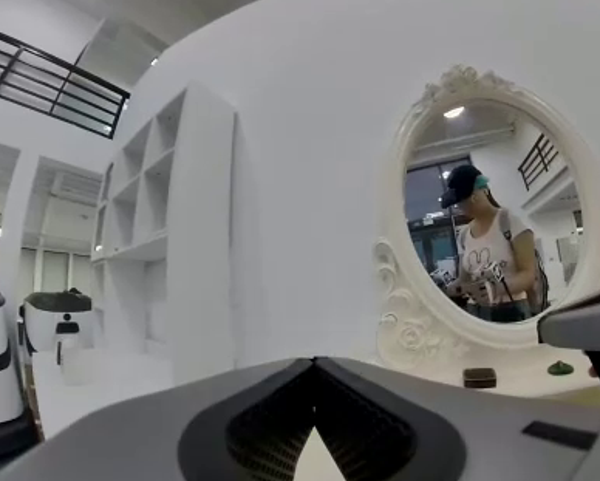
Operator: How far are the spot at pixel (252, 299) and the spot at pixel (458, 214) from each other, in centimetres?
Robot: 67.6 cm.
Operator: Which sits further from the lens, the spot at pixel (458, 214) or the spot at pixel (254, 45)?
Robot: The spot at pixel (254, 45).
Operator: Is the spot at pixel (252, 299) at less than 100 cm from the camera?
Robot: Yep.
Operator: How much further from the lens than the spot at pixel (461, 124) is the spot at pixel (237, 265), in centimetres?
Robot: 32.2 cm.
Operator: Please report the distance between the lens and the spot at pixel (330, 183). (Unit: centimetres)
Robot: 69.9 cm.
Operator: Tell me the distance from the viewpoint to the spot at pixel (225, 291). (Unit: centimetres)
Robot: 80.4 cm.
Operator: Not the pixel distance, the real one: how far is the spot at pixel (237, 265) from the spot at pixel (225, 291), in centimetres?
Robot: 10.5 cm.
